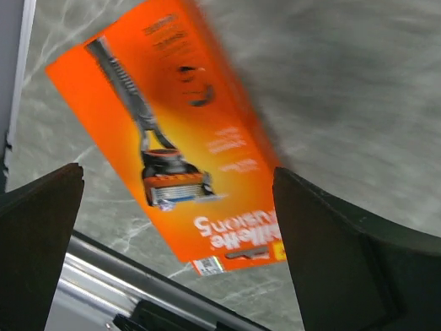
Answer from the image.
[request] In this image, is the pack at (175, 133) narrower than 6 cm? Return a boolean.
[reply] false
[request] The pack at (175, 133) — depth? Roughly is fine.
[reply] 20 cm
